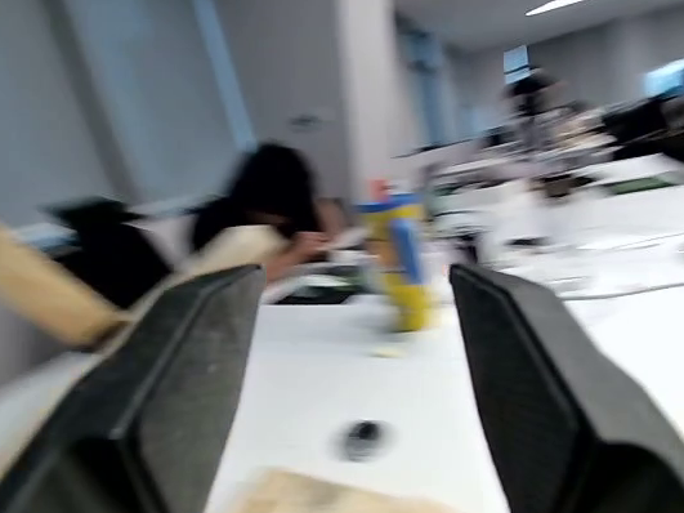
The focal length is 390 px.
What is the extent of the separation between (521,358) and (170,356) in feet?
0.185

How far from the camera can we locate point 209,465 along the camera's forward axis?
0.073 m

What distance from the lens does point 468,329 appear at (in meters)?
0.088

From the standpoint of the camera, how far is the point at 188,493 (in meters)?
0.067

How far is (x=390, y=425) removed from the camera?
15.62 inches

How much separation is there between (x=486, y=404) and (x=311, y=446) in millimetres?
363

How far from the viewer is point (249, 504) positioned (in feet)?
1.001

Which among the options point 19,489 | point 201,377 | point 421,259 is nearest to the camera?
point 19,489

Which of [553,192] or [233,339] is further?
[553,192]

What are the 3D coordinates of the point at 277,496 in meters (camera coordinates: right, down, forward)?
(-0.051, 0.190, 0.305)

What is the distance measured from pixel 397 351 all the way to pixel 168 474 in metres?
0.513

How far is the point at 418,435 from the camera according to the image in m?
0.375

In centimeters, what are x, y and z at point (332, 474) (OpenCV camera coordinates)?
(-0.8, 19.7, 34.9)

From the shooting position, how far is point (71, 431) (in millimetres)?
53

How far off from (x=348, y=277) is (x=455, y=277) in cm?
85.1

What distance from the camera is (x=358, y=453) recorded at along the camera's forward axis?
0.368 meters

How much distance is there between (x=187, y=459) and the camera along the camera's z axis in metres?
0.066

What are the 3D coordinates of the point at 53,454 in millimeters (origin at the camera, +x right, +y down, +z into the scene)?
(-37, 26, 50)

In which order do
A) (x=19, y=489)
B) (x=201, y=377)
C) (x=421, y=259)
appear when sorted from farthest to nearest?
(x=421, y=259) → (x=201, y=377) → (x=19, y=489)

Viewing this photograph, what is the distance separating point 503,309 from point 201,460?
61mm

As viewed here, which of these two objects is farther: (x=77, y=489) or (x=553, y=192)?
(x=553, y=192)

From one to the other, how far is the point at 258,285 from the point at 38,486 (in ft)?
0.189

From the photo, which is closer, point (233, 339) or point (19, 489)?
point (19, 489)
